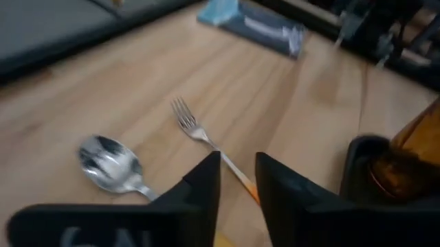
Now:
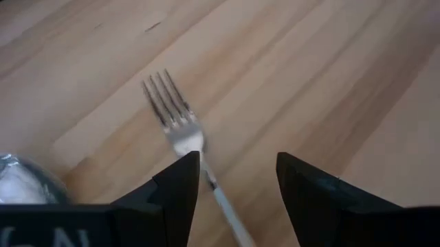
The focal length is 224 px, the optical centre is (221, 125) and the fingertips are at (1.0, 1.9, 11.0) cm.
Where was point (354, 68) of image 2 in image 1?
[263, 103]
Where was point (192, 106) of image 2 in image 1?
[196, 116]
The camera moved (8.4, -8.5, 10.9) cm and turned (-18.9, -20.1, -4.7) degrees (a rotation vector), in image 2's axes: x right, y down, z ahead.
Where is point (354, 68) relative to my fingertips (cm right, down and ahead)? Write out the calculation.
Same point in image 1: (263, 103)
Lens distortion: small
With the camera's turn undone = (263, 103) rotated by (18.9, 20.1, 4.7) degrees = (370, 20)
Shift in y = 20 − 68 = -48 px
Pixels from centre = 20 − 125 = -105 px
Depth = (focal length × move down − pixels from centre × move ahead) ÷ shift = (224 × (-8.5) − (-105) × 10.9) ÷ (-48) = (-1904 − (-1144.5)) ÷ (-48) = -759.5 ÷ (-48) = 15.8 cm
Right of the camera = (x − centre x) × depth ÷ focal length = (354 − 221) × 15.8 ÷ 224 = 9.4 cm
Down from the camera = (y − centre y) × depth ÷ focal length = (68 − 125) × 15.8 ÷ 224 = -4.0 cm
Offset = (right, down, depth) − fingertips = (9.4, -4.0, 15.8) − (1.0, 1.9, 11.0) = (8.4, -5.9, 4.8) cm
If I closed now, would that point be between the fingertips? no
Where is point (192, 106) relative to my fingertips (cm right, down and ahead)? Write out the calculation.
Same point in image 1: (196, 116)
Lens distortion: small
With the camera's turn undone = (196, 116) rotated by (18.9, 20.1, 4.7) degrees = (282, 37)
Shift in x = 282 − 192 = 90 px
Pixels from centre = 282 − 221 = 61 px
Depth = (focal length × move right − pixels from centre × move ahead) ÷ shift = (224 × 8.4 − 61 × 10.9) ÷ 90 = (1881.6 − 664.9) ÷ 90 = 1216.7 ÷ 90 = 13.5 cm
Right of the camera = (x − centre x) × depth ÷ focal length = (192 − 221) × 13.5 ÷ 224 = -1.7 cm
Down from the camera = (y − centre y) × depth ÷ focal length = (106 − 125) × 13.5 ÷ 224 = -1.1 cm
Offset = (right, down, depth) − fingertips = (-1.7, -1.1, 13.5) − (1.0, 1.9, 11.0) = (-2.7, -3.0, 2.5) cm
If I closed now, would that point be between the fingertips? no
